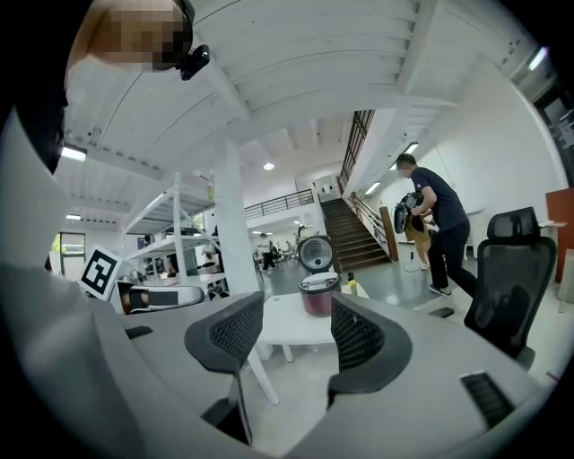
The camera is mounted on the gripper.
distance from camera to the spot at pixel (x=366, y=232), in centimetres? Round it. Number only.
378
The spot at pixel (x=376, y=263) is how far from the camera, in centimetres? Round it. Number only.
286
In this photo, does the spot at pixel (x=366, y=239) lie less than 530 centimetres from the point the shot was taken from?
Yes.
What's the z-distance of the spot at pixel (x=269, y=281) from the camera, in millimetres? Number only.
3502
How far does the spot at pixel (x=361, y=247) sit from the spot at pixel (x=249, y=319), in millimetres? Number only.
3753
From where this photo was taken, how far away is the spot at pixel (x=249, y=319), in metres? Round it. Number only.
0.09
